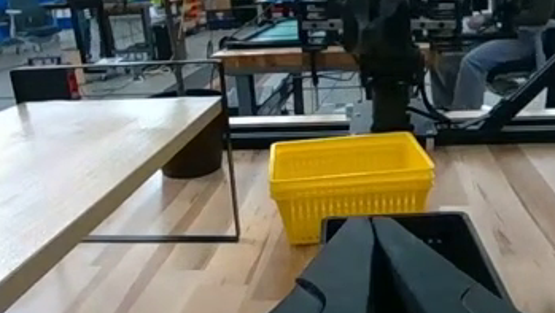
Locate a yellow basket and estimate the distance from the camera (centimetres).
(352,183), 46.8 centimeters
